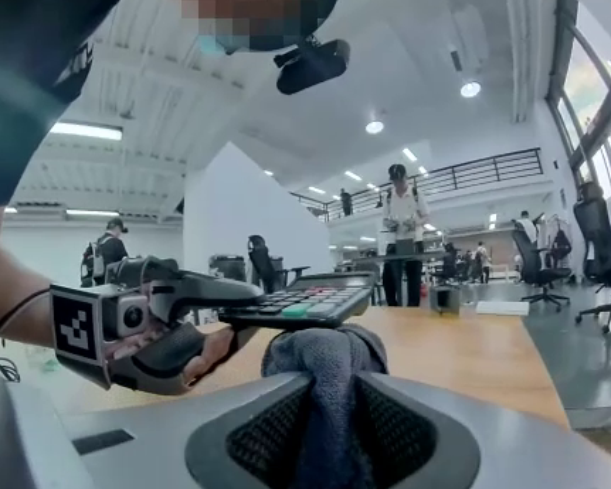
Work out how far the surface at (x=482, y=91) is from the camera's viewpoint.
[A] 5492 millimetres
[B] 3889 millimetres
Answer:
B
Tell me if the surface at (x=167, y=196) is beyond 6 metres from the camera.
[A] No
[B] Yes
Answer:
A
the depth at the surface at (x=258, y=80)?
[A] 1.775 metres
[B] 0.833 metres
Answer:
A
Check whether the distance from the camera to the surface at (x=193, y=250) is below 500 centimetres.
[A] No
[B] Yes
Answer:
B
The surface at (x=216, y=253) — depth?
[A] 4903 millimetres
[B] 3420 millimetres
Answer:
B
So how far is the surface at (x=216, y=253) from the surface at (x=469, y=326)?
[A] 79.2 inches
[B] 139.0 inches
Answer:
B
